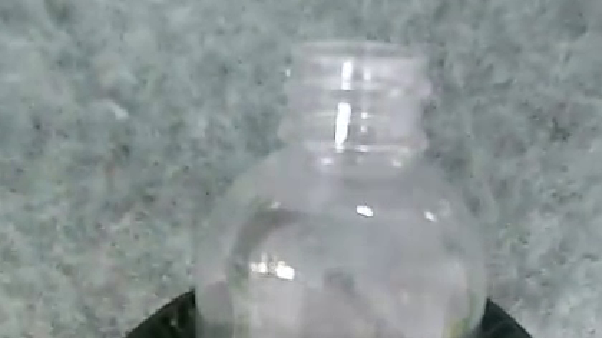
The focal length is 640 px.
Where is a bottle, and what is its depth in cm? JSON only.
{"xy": [341, 265], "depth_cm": 11.1}
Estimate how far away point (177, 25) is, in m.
0.12
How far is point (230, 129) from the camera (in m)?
0.12
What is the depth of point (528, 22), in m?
0.12
